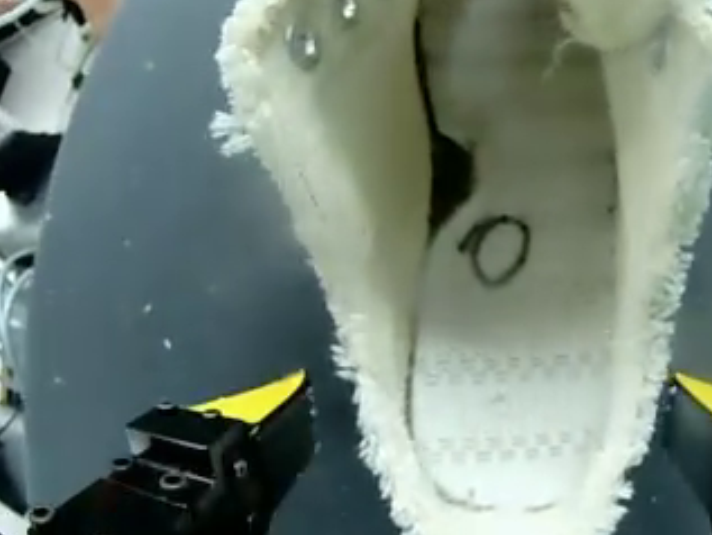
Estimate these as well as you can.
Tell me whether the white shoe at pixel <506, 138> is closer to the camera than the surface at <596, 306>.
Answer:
No.
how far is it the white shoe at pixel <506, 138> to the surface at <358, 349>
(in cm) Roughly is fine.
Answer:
10
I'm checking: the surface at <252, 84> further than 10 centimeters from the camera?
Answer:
No.
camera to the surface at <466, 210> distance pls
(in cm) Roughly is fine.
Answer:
16
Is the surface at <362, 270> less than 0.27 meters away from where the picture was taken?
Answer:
Yes.
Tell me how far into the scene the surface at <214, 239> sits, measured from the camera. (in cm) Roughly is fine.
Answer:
19
